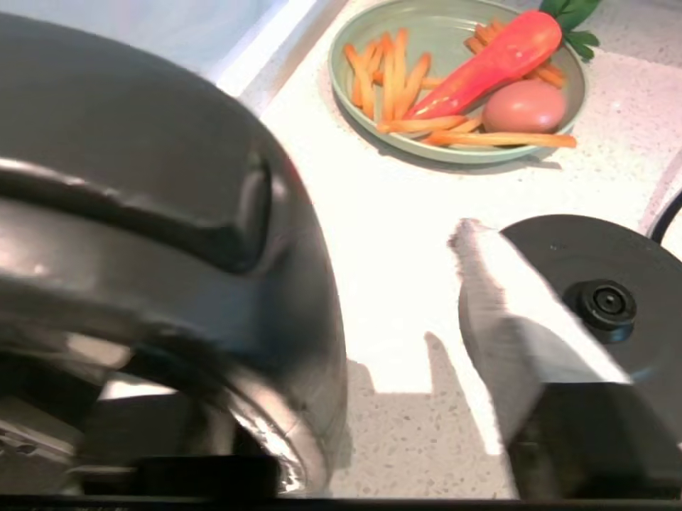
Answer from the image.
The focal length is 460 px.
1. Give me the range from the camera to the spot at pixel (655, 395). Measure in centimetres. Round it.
It's 24cm away.
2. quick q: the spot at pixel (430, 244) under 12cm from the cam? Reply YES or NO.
NO.
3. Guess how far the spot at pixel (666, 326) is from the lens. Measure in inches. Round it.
The spot at pixel (666, 326) sits about 10in away.
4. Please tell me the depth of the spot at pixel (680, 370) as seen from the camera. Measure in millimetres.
That's 247mm.
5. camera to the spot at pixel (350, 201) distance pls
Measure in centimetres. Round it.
Around 32cm.
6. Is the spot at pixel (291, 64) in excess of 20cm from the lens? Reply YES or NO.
YES.
